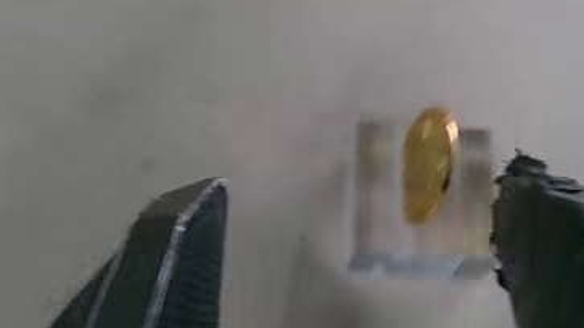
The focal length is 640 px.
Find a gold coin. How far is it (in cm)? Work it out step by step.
Pixel: (431, 164)
Edge pixels: (431, 108), (431, 219)
Apparent size = 219 - 108 = 111 px
True size ~ 2.1 cm
Depth = focal length * true size / apparent size = 640 * 2.1 / 111 = 12.1 cm
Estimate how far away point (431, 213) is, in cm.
12.2
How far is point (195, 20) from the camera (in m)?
0.161
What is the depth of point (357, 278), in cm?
12.9
